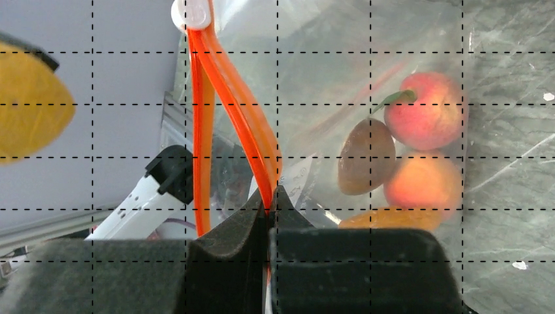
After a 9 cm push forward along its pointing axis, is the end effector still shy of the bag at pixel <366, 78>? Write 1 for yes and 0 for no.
1
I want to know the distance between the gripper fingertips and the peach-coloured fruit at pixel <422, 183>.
The Euclidean distance from the gripper fingertips to the peach-coloured fruit at pixel <422, 183> is 16.9 cm.
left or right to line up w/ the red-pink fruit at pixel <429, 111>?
With the gripper as reference, the red-pink fruit at pixel <429, 111> sits to the right.
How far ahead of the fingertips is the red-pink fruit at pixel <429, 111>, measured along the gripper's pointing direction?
The forward offset of the red-pink fruit at pixel <429, 111> from the gripper's fingertips along the tool axis is 11.4 cm.
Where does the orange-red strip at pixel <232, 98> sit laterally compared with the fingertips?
With respect to the gripper tips, the lateral displacement of the orange-red strip at pixel <232, 98> is 1.4 cm to the left.
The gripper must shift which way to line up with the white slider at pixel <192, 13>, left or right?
Relative to the gripper, the white slider at pixel <192, 13> is on the left.
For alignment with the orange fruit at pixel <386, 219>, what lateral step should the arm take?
Taken left-right from the claw, the orange fruit at pixel <386, 219> is located 9.8 cm to the right.
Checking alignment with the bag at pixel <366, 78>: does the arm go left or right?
With the gripper as reference, the bag at pixel <366, 78> sits to the right.
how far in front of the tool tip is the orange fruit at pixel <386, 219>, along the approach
The axial distance from the jaws to the orange fruit at pixel <386, 219> is 3.8 cm.
